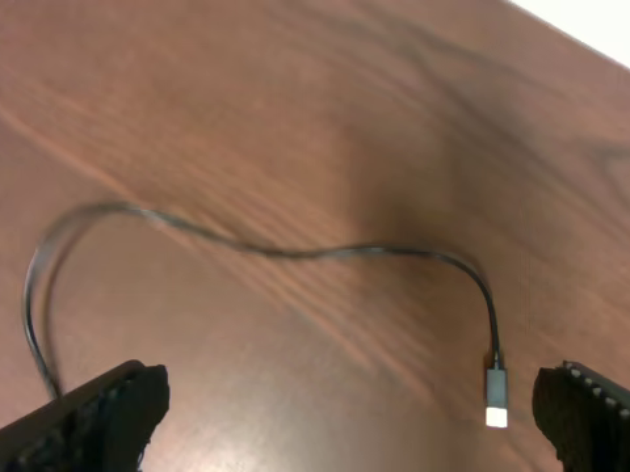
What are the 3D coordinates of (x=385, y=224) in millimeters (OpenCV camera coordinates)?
(55, -9, 331)

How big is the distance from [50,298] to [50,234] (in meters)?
0.049

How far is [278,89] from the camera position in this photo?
365mm

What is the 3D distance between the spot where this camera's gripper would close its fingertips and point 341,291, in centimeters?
22.4

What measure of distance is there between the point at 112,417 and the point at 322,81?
331 millimetres

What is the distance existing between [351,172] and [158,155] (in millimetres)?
154

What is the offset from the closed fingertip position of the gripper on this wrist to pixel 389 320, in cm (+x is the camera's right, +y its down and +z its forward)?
(4.7, 2.9, 21.7)

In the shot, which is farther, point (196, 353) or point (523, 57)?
point (523, 57)

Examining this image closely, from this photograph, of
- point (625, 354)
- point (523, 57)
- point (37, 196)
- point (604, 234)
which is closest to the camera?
point (625, 354)

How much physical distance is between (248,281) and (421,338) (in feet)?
0.442

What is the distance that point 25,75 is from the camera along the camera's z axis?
0.374 metres

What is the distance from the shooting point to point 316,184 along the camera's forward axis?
0.342m

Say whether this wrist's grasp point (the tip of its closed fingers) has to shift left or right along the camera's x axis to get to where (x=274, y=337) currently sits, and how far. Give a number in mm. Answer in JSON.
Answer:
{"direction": "left", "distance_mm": 36}

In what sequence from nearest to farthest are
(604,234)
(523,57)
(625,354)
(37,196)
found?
(625,354)
(604,234)
(37,196)
(523,57)

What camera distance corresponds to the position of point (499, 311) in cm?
31.1

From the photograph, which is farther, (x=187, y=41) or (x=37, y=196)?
(x=187, y=41)

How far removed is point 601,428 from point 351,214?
26.6 cm

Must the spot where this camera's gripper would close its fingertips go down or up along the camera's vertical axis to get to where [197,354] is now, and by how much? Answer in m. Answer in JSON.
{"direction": "down", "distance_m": 0.050}

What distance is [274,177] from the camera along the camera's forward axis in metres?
0.344

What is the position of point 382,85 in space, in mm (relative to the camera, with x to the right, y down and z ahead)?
(59, -130, 364)

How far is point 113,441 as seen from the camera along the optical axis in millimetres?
86

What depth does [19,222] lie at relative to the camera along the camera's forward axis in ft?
1.114

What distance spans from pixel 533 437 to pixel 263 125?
1.029 ft

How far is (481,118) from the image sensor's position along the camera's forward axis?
13.93 inches

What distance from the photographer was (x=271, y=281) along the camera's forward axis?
32.2cm

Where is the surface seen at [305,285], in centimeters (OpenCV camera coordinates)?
(-0.7, 3.7, 32.1)
